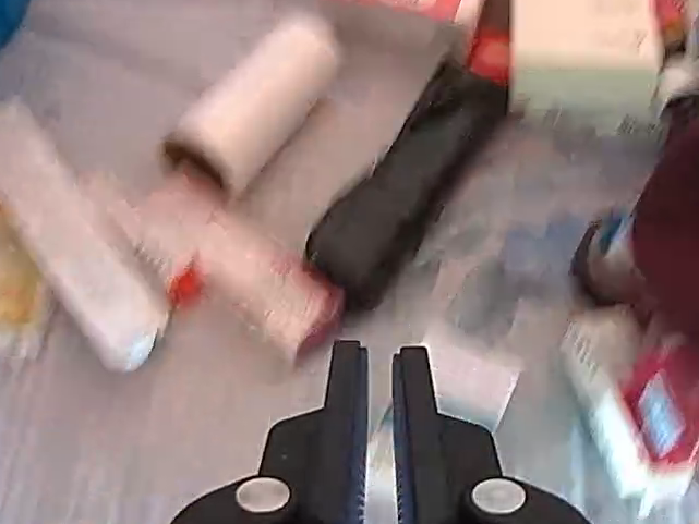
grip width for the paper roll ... 45 mm.
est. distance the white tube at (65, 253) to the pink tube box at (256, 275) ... 85 mm.
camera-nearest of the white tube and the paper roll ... The white tube.
